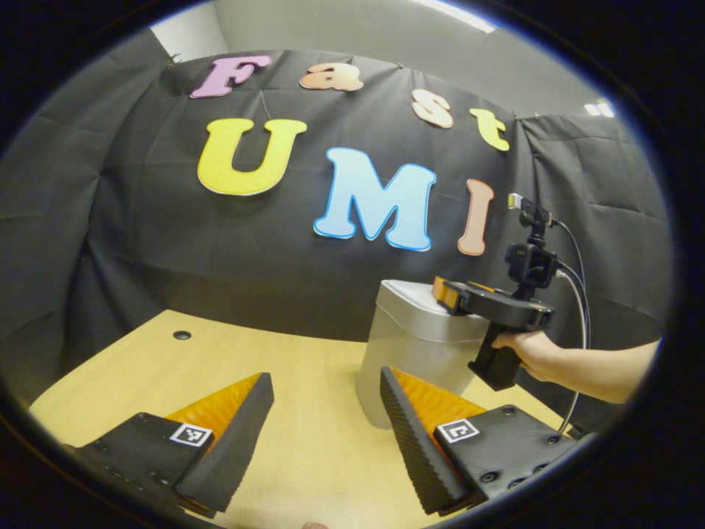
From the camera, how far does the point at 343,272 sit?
768mm

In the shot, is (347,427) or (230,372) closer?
(347,427)

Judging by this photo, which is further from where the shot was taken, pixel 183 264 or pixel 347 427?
pixel 183 264

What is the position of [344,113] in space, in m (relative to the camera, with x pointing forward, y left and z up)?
(0.689, 0.009, 0.623)

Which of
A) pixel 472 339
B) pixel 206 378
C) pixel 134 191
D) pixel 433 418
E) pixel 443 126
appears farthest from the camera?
pixel 443 126

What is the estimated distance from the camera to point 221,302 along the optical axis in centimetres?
68.6

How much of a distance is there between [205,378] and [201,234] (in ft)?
1.649

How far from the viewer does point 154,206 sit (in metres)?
0.570

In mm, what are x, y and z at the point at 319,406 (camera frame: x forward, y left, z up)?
(417, 61, -348)

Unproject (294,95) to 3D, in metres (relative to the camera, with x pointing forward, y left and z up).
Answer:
(0.633, 0.182, 0.715)

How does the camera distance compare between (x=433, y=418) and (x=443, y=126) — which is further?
(x=443, y=126)

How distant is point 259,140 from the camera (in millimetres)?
637

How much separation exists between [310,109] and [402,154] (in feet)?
1.255

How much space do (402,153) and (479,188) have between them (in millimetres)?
380

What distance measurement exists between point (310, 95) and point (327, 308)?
2.922ft

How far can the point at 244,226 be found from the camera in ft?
2.197

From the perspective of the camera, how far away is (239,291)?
2.283 ft

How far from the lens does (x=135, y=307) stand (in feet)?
1.955

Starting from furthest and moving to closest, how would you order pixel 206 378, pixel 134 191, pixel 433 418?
pixel 134 191 > pixel 206 378 > pixel 433 418

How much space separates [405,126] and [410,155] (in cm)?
15.1

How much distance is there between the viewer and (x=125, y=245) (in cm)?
55.2

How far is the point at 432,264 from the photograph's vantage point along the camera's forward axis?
0.846 m

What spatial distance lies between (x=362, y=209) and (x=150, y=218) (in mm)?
744
